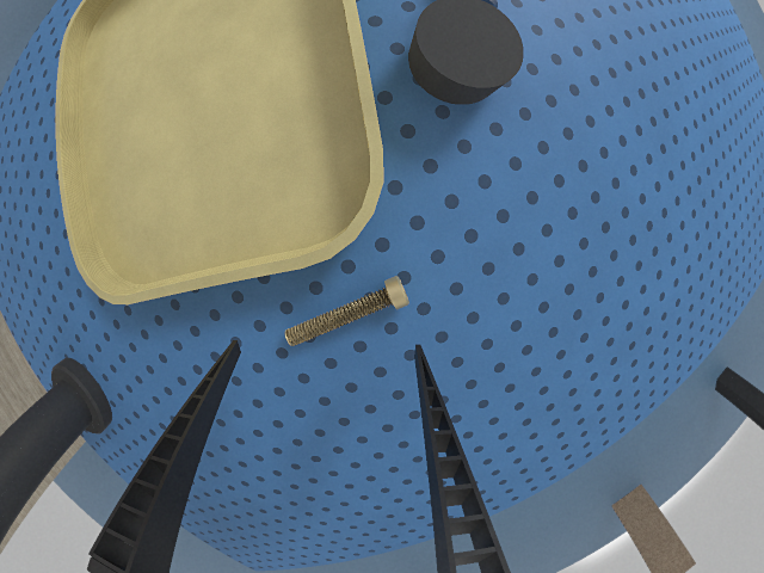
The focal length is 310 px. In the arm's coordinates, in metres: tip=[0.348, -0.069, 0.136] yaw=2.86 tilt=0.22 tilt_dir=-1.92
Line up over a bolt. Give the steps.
Bolt: pixel (349, 312)
Where the gripper would land: (332, 318)
Gap right in the picture ≈ 0.010 m
Gap up in the picture ≈ 0.004 m
Picture right, in the arm's axes = (cos(yaw), sin(yaw)) = (cos(2.86), sin(2.86)) = (-0.961, 0.278)
Picture up, in the arm's axes = (-sin(yaw), cos(yaw)) = (-0.278, -0.961)
Move = gap right × picture right + gap up × picture up = 0.010 × (-0.961, 0.278) + 0.004 × (-0.278, -0.961) = (-0.011, -0.001) m
New position = tip + move = (0.348, -0.069) + (-0.011, -0.001) = (0.337, -0.070) m
Distance to move = √((-0.011)² + (-0.001)²) = 0.011 m
Lined up already (within 0.02 m)? 0.011 < 0.02, so yes
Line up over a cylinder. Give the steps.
Cylinder: pixel (463, 50)
Where the gripper would land: (332, 318)
Gap right in the picture ≈ 0.066 m
Gap up in the picture ≈ 0.148 m
Picture right, in the arm's axes = (cos(yaw), sin(yaw)) = (cos(2.86), sin(2.86)) = (-0.961, 0.278)
Picture up, in the arm's axes = (-sin(yaw), cos(yaw)) = (-0.278, -0.961)
Move = gap right × picture right + gap up × picture up = 0.066 × (-0.961, 0.278) + 0.148 × (-0.278, -0.961) = (-0.105, -0.124) m
New position = tip + move = (0.348, -0.069) + (-0.105, -0.124) = (0.243, -0.193) m
Distance to move = √((-0.105)² + (-0.124)²) = 0.162 m
Lined up already (within 0.02 m)? 0.162 ≥ 0.02, so no
